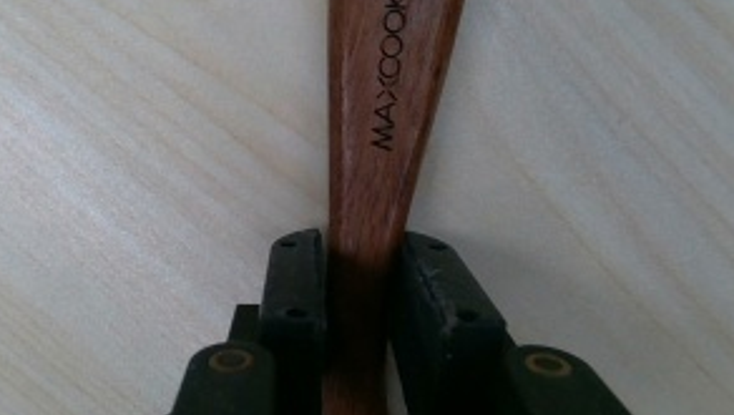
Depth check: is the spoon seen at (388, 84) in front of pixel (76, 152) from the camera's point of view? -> yes
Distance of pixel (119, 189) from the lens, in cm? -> around 10.5 cm
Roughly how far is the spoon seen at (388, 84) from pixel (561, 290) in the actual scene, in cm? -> around 6.0 cm
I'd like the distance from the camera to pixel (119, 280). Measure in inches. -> around 4.2 in
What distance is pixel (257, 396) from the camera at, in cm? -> around 5.9 cm
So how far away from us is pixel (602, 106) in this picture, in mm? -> around 110 mm
